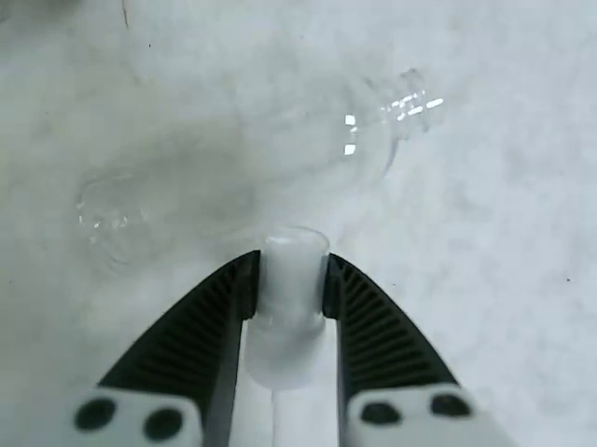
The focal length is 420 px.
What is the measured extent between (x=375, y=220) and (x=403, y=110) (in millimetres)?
42

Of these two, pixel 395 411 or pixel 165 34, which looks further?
pixel 165 34

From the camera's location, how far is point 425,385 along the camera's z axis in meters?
0.084

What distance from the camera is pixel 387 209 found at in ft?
0.524

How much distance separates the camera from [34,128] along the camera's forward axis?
158 millimetres

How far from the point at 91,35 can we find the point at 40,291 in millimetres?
101

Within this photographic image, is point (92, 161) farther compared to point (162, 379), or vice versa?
point (92, 161)

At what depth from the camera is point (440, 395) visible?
8.0 cm

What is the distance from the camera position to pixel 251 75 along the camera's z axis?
0.500 feet

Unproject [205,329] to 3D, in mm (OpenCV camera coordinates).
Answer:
(-24, 25, 102)

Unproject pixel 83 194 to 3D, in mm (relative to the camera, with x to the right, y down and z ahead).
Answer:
(-85, -11, 162)

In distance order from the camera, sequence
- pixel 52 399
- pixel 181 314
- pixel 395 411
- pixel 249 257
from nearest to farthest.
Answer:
pixel 395 411 < pixel 181 314 < pixel 249 257 < pixel 52 399

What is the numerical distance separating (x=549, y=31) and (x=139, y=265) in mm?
174

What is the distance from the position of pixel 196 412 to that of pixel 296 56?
0.121 meters

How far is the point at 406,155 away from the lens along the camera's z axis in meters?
0.156

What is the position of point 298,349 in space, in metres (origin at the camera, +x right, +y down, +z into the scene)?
(-0.003, 0.042, 0.142)

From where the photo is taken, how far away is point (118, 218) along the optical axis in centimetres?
16.3

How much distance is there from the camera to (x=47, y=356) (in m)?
0.174

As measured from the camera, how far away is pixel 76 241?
6.49 inches

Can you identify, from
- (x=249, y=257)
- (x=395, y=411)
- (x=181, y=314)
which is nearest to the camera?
(x=395, y=411)

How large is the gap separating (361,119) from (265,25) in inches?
1.87

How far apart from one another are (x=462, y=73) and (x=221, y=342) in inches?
4.83

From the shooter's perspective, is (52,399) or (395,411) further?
(52,399)
